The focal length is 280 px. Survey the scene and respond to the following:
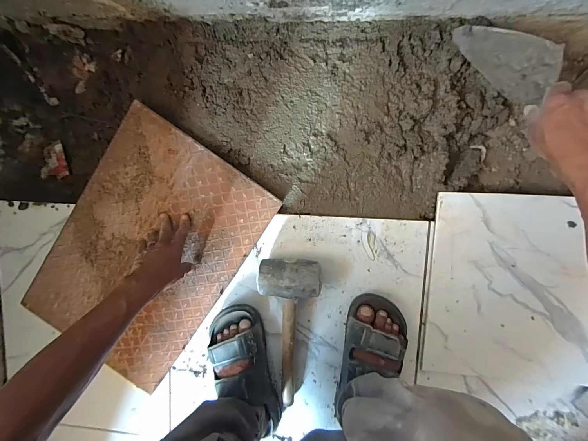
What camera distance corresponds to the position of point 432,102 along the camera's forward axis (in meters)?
0.490

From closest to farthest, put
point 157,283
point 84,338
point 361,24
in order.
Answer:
point 84,338, point 157,283, point 361,24

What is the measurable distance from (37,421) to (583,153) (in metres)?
0.633

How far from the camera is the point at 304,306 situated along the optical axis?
559 mm

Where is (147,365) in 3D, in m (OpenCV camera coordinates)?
(-0.305, 0.302, 0.591)

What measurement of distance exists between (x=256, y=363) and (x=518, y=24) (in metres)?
0.750

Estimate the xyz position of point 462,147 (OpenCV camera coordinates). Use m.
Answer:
(0.320, -0.138, 0.540)

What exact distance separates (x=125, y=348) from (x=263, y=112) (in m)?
0.559

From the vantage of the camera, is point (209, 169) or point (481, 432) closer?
point (481, 432)

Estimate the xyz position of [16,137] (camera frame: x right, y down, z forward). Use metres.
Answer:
(-0.600, -0.180, 0.614)

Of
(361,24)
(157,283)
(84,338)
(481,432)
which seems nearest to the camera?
(481,432)

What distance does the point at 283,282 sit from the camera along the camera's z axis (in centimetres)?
48.4

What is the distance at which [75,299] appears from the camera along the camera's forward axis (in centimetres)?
58.6

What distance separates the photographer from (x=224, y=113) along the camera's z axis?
548 millimetres

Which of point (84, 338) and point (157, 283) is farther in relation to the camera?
point (157, 283)

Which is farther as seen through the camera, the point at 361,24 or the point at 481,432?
the point at 361,24

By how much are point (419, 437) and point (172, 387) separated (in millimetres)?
565

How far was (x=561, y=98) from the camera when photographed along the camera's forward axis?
1.117ft

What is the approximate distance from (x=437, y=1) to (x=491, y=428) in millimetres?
547

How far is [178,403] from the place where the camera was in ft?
1.986

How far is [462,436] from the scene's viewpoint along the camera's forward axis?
18.7 centimetres

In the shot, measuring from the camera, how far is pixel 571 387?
20.58 inches

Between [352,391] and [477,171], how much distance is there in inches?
17.94
